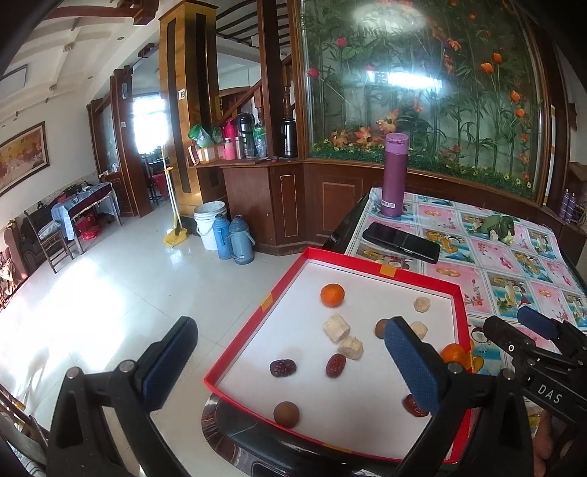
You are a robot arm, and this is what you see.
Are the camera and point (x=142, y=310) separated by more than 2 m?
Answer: no
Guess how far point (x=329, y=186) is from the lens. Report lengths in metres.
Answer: ~1.47 m
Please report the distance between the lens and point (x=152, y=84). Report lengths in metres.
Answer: ~2.80 m
